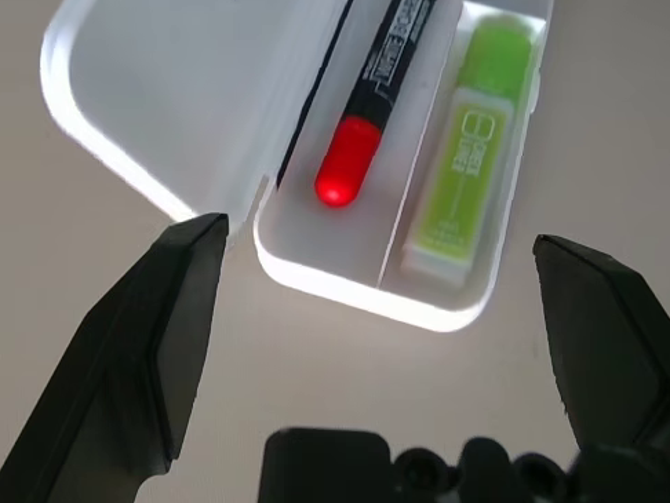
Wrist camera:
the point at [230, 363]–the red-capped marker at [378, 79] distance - 12 centimeters
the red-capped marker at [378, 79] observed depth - 21 centimeters
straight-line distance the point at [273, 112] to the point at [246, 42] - 3 centimeters
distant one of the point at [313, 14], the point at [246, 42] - the point at [313, 14]
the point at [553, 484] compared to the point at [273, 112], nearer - the point at [553, 484]
